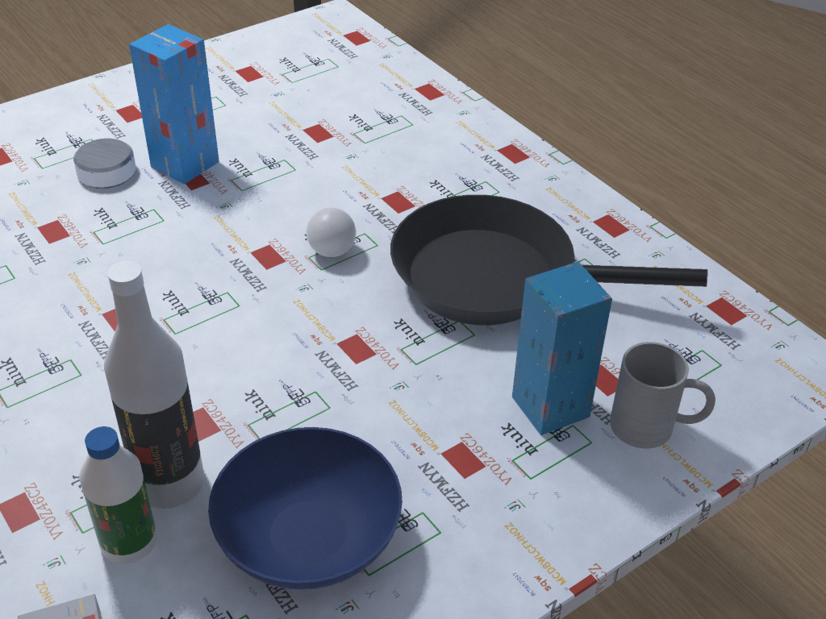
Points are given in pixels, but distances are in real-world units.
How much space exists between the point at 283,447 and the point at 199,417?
0.136 meters

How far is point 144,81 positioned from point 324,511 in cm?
69.2

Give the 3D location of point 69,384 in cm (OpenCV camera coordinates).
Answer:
(-40.7, 8.9, 129.4)

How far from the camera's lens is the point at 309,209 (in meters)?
1.553

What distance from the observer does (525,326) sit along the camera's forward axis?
1.199m

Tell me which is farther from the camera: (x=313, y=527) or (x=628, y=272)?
(x=628, y=272)

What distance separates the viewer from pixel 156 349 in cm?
103.5

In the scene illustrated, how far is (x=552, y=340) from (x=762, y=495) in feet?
4.314

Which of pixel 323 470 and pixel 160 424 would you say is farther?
pixel 323 470

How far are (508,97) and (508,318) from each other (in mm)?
2145

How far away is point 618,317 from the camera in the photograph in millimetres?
1396

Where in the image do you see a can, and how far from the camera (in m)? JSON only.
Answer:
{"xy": [104, 163], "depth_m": 1.567}

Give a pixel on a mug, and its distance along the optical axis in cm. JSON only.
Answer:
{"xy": [649, 405], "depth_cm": 118.9}

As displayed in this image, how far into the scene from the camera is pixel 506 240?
1.501m

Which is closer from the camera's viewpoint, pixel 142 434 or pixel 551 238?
pixel 142 434

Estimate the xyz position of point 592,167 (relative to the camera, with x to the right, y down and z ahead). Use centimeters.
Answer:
(51.5, -40.9, 313.3)

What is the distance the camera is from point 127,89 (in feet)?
5.841

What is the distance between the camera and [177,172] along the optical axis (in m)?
1.583

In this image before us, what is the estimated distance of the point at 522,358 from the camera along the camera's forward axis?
123.2 centimetres
